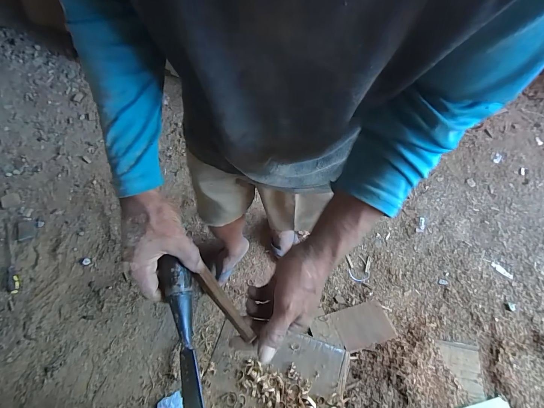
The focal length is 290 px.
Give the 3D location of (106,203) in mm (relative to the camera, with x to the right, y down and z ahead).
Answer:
(-732, -1, 1266)

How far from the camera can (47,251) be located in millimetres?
1183

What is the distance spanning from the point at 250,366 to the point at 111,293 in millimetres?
912

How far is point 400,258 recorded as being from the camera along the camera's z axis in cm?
115.1

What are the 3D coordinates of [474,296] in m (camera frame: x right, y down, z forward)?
(0.766, 0.349, 1.084)

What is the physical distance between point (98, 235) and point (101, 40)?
3.678 feet

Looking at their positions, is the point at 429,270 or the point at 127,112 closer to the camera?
the point at 127,112

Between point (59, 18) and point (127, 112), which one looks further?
point (59, 18)

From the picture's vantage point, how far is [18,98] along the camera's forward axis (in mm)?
1565

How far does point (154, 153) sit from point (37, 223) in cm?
123.8

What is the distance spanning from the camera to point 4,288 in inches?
44.06

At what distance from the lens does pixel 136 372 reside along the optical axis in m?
1.021

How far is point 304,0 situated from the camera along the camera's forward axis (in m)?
0.192

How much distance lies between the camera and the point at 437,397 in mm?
912

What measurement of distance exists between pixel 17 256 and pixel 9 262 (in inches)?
1.59

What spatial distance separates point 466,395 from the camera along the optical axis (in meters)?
0.917

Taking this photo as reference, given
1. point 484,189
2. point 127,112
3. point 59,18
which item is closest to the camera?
point 127,112

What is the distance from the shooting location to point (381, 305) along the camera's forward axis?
1070 mm

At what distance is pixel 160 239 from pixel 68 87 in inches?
67.20

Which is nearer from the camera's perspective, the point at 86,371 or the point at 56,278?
the point at 86,371

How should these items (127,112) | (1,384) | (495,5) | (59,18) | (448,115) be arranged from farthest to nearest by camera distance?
(59,18) > (1,384) > (127,112) > (448,115) > (495,5)

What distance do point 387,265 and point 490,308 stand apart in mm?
383

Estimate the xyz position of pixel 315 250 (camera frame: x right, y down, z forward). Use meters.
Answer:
(0.050, 0.054, 0.330)
